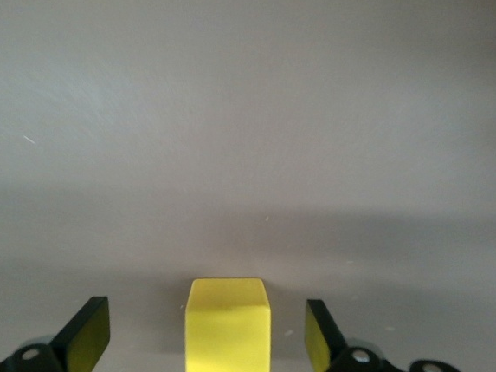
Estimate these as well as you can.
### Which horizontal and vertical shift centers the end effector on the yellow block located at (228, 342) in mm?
right 8 / down 37

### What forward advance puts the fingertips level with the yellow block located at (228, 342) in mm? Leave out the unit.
29

